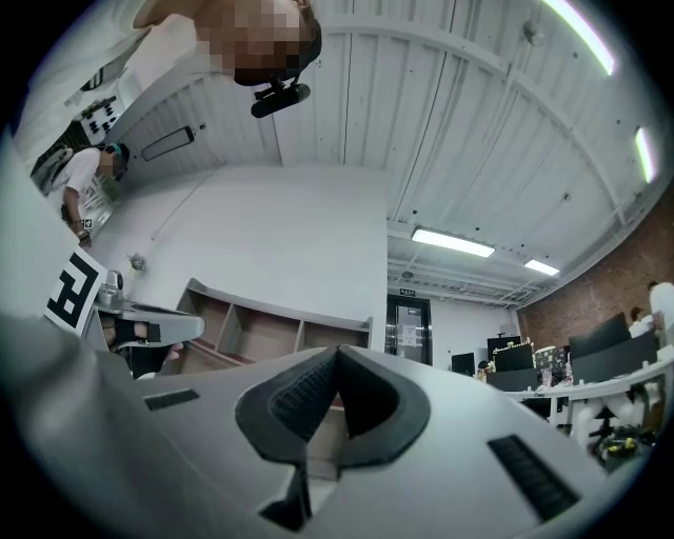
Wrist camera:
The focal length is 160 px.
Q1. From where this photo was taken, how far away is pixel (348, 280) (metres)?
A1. 0.80 metres.

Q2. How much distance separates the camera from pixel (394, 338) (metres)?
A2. 3.08 metres.

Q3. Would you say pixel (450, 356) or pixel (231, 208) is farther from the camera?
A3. Pixel (450, 356).

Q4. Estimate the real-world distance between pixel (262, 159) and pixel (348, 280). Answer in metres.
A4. 1.81 metres.

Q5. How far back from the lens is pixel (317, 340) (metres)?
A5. 0.64 metres.

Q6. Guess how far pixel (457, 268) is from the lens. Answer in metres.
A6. 2.69 metres.

